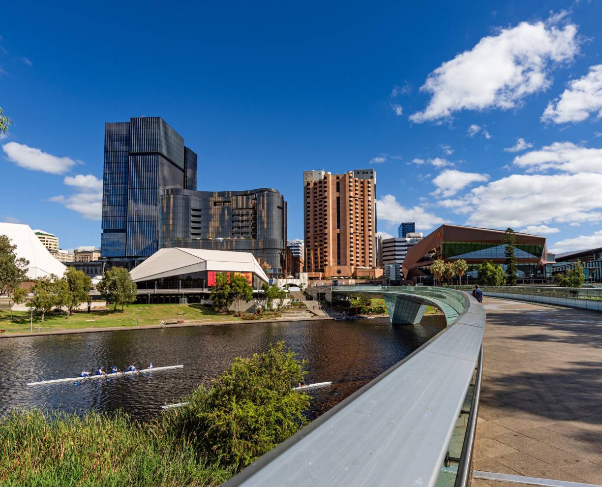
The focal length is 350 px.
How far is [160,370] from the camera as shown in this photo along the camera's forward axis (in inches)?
1496

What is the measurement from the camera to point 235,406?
17.1 meters

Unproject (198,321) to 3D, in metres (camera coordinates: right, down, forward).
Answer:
(-23.23, 17.86, 78.88)

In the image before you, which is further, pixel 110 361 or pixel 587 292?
pixel 110 361

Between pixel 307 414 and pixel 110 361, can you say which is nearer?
pixel 307 414

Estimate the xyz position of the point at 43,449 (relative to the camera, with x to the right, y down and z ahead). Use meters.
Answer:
(-10.44, 8.35, 14.05)

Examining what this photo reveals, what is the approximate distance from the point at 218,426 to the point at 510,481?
53.3ft

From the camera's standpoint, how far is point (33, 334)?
56.8m

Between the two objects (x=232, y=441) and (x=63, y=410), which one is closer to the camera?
(x=232, y=441)

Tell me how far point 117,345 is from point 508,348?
5424 centimetres

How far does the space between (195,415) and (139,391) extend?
1499cm

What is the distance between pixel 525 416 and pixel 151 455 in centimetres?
1377

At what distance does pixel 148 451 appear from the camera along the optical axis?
14.1m

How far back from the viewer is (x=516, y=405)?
6262 millimetres

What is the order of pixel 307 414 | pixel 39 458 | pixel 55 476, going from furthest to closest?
1. pixel 307 414
2. pixel 39 458
3. pixel 55 476

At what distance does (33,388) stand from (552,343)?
130ft

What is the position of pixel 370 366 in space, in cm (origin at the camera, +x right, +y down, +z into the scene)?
(813, 1434, 4050)

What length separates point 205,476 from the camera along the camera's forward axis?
45.6 feet

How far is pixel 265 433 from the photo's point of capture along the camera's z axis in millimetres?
17297

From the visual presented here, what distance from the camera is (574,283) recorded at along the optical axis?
6247 cm

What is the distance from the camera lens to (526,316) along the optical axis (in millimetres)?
21734

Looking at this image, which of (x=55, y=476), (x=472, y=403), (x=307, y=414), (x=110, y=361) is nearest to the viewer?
(x=472, y=403)

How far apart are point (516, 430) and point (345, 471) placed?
5.14 metres
